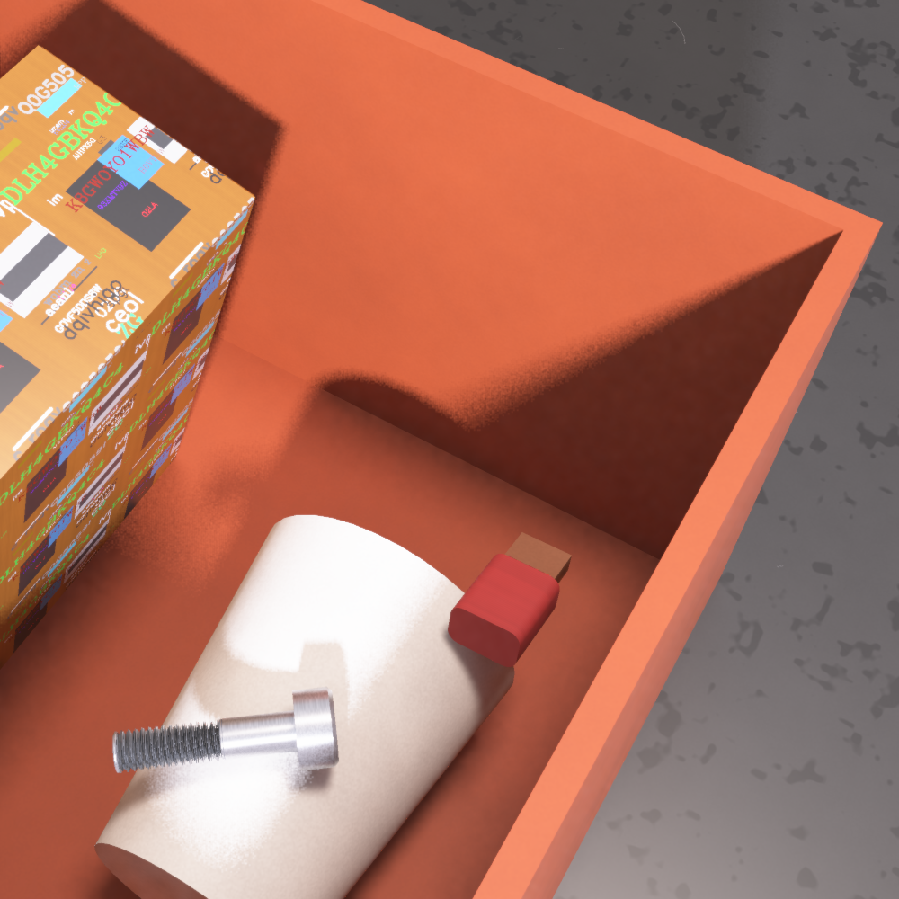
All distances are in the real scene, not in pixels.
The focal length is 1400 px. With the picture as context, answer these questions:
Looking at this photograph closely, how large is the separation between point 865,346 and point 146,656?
0.281 metres

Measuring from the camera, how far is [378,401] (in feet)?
1.558

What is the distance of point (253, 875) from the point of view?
329 millimetres

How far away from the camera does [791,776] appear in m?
0.423

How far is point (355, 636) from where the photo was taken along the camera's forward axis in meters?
0.352

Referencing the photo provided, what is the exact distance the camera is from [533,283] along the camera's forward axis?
386mm

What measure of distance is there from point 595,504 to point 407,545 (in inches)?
2.46

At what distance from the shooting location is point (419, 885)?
0.396 meters

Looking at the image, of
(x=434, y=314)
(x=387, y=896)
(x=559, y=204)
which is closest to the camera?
(x=559, y=204)

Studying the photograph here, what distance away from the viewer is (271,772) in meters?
0.336

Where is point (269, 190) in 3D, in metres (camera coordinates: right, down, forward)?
(-0.054, -0.078, 0.417)

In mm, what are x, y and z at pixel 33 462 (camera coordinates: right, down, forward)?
(-91, 3, 304)

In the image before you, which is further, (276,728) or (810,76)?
(810,76)

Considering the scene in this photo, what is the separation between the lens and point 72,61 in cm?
42.0

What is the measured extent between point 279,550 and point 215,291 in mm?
71

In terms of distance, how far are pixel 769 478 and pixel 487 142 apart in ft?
0.606

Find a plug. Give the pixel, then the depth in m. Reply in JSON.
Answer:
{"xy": [510, 600], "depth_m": 0.352}

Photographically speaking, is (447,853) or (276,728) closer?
(276,728)
